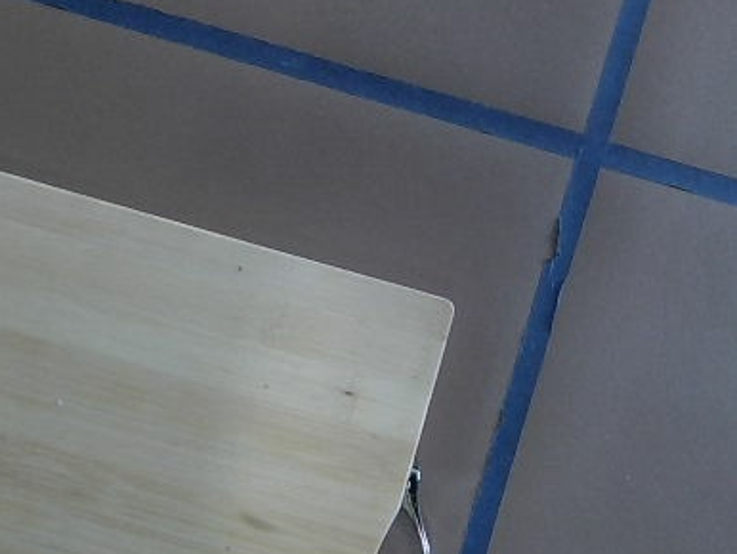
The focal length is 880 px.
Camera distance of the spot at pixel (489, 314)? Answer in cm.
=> approximately 35.2 centimeters
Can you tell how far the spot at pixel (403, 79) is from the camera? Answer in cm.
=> approximately 35.0 centimeters
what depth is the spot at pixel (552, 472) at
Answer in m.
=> approximately 0.353 meters
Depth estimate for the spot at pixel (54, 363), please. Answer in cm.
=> approximately 32.7 centimeters
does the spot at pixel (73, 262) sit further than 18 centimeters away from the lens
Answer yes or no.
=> yes
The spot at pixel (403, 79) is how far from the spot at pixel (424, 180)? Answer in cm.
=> approximately 4.1 centimeters
